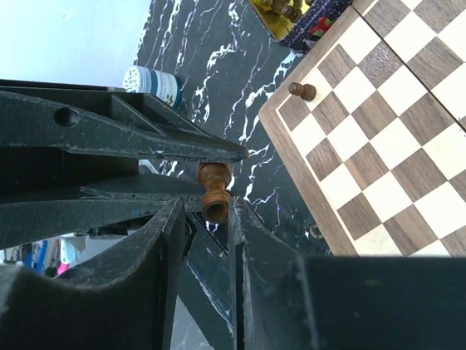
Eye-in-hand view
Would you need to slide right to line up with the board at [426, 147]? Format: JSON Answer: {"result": true}
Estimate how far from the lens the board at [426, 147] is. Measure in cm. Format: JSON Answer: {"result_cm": 26.5}
